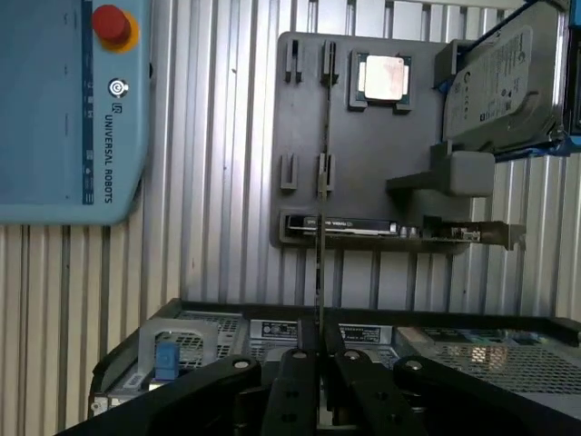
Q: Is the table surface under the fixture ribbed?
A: Yes, it has parallel grooves running along it.
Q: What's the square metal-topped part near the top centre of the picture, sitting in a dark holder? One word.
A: processor
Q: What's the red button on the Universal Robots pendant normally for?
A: emergency stopping the robot
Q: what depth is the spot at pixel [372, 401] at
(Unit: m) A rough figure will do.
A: 0.08
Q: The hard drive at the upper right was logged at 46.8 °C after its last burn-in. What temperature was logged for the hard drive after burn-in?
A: 46.8 °C
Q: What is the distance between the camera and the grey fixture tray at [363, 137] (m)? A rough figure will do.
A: 0.36
